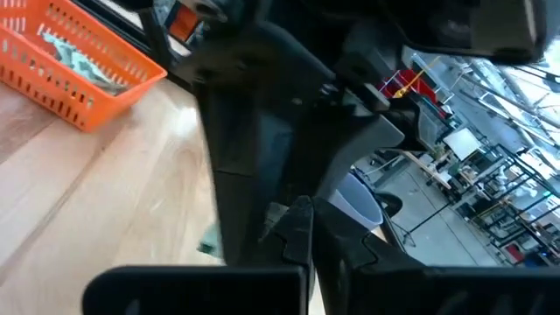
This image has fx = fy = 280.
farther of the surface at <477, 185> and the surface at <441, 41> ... surface at <477, 185>
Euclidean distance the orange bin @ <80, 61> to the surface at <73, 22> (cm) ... 5
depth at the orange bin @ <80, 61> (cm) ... 29
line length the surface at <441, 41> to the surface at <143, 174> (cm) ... 27
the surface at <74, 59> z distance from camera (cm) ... 29
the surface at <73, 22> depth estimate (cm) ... 31
